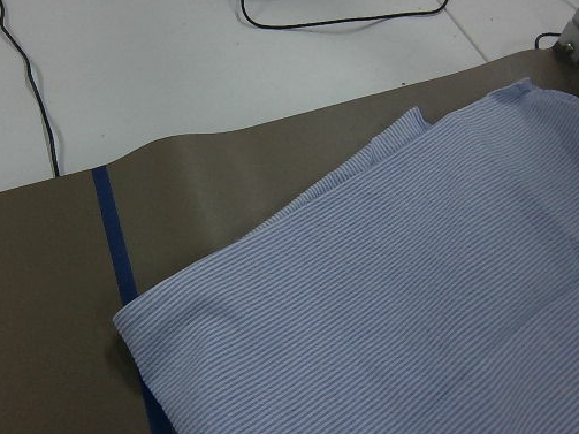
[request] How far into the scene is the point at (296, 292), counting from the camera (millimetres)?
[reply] 314 millimetres
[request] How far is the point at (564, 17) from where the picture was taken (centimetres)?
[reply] 62.7 centimetres
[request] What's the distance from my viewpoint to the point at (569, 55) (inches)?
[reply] 16.7 inches
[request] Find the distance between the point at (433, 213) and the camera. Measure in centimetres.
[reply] 35.1 centimetres
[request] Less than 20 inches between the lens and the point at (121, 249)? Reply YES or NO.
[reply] YES
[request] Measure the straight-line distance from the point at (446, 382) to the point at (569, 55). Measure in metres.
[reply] 0.284 metres
